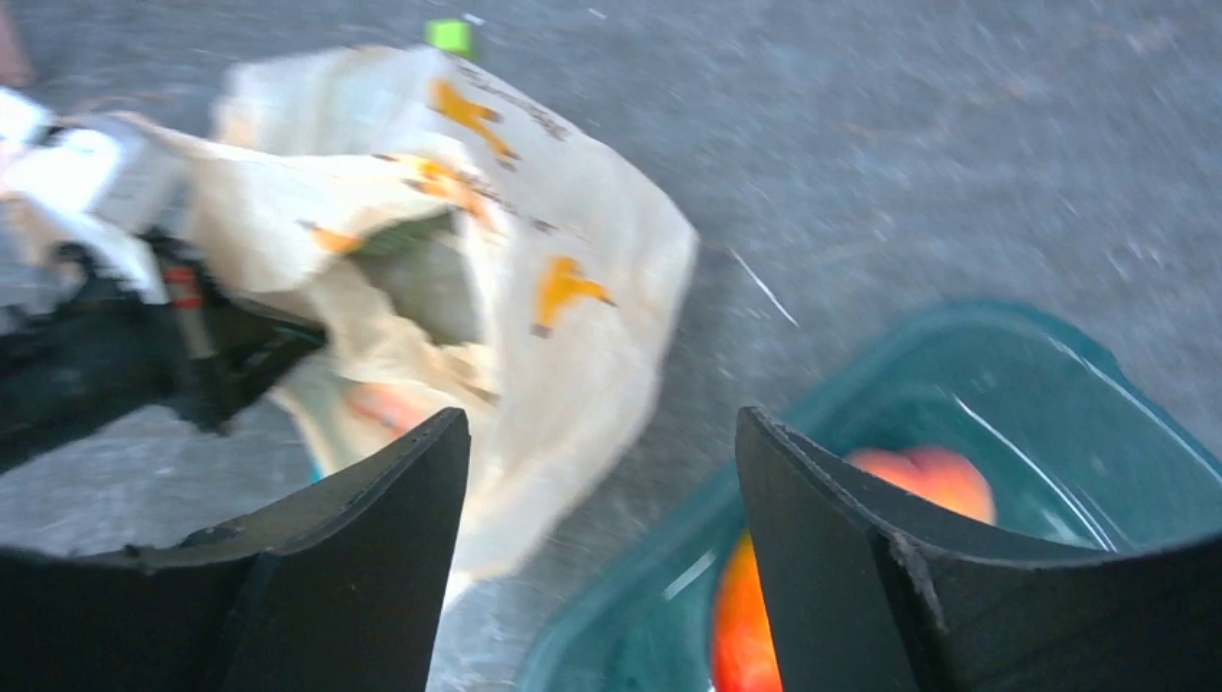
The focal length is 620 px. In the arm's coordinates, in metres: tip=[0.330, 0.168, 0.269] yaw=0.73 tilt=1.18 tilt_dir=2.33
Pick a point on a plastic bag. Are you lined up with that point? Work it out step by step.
Plastic bag: at (414, 209)
Where the gripper would land if lowered straight down: (631, 492)
Gap right in the image ≈ -0.095 m
Gap up in the image ≈ 0.117 m
Image right, in the arm's axes = (cos(yaw), sin(yaw)) = (cos(0.73), sin(0.73)) = (0.745, 0.667)
Image up, in the arm's axes = (-sin(yaw), cos(yaw)) = (-0.667, 0.745)
Move = gap right · image right + gap up · image up = -0.095 · (0.745, 0.667) + 0.117 · (-0.667, 0.745) = (-0.149, 0.024) m
Goal = tip + move = (0.330, 0.168) + (-0.149, 0.024) = (0.181, 0.192) m
Length of the move = √((-0.149)² + 0.024²) = 0.151 m
Lined up (within 0.02 m)? 0.151 ≥ 0.02, so no
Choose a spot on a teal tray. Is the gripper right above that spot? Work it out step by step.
Teal tray: at (986, 381)
Where the gripper would land if lowered straight down: (631, 492)
Gap right in the image ≈ 0.227 m
Gap up in the image ≈ 0.068 m
Image right, in the arm's axes = (cos(yaw), sin(yaw)) = (cos(0.73), sin(0.73)) = (0.745, 0.667)
Image up, in the arm's axes = (-sin(yaw), cos(yaw)) = (-0.667, 0.745)
Move = gap right · image right + gap up · image up = 0.227 · (0.745, 0.667) + 0.068 · (-0.667, 0.745) = (0.124, 0.202) m
Goal = tip + move = (0.330, 0.168) + (0.124, 0.202) = (0.454, 0.370) m
Length of the move = √(0.124² + 0.202²) = 0.237 m
Lined up (within 0.02 m)? 0.237 ≥ 0.02, so no
